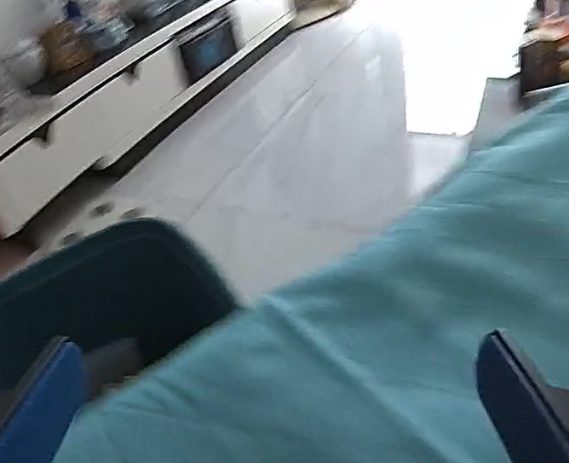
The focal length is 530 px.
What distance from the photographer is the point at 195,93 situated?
7.061 ft

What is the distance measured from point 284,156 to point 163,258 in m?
1.45

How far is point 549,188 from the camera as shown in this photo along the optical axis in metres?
0.25

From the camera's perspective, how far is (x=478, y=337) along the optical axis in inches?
7.55

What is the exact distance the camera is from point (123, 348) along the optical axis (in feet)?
1.37

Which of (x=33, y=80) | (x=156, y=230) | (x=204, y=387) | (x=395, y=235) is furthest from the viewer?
(x=33, y=80)

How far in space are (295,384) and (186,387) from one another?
44 millimetres

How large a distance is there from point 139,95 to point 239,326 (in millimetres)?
1837

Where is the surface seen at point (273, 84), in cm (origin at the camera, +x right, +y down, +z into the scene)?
(-4.8, -66.6, 232.8)

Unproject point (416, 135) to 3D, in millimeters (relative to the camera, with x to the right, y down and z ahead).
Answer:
(457, -330, 1760)

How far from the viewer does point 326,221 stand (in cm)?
148.1

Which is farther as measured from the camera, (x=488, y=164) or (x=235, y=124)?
(x=235, y=124)

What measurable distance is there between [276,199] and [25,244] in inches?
33.58

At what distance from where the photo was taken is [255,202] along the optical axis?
1613 mm

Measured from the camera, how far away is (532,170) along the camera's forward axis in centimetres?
26.1

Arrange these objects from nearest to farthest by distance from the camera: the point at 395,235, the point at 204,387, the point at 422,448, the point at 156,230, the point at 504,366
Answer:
the point at 504,366 < the point at 422,448 < the point at 204,387 < the point at 395,235 < the point at 156,230

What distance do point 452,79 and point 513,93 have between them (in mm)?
1108

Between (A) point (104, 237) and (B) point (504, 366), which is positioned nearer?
(B) point (504, 366)

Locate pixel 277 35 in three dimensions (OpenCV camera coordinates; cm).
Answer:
(-3.8, -108.6, 277.8)

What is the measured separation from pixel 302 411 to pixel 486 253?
4.24 inches

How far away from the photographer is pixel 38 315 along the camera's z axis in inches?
14.64

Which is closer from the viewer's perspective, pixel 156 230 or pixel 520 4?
pixel 156 230

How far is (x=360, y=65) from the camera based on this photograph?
7.697 ft
